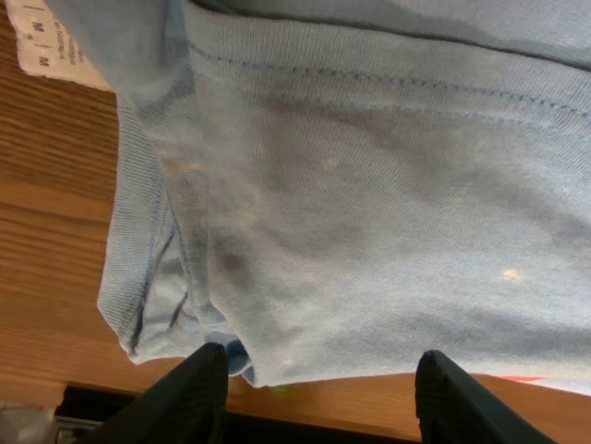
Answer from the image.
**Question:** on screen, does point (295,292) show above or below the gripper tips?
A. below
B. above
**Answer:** B

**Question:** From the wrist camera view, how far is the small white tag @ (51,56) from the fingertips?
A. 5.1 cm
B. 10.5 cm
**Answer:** B

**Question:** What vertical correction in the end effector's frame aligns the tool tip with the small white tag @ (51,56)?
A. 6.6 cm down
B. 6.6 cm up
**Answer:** B

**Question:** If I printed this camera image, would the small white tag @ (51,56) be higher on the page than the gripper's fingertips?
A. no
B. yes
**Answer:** B

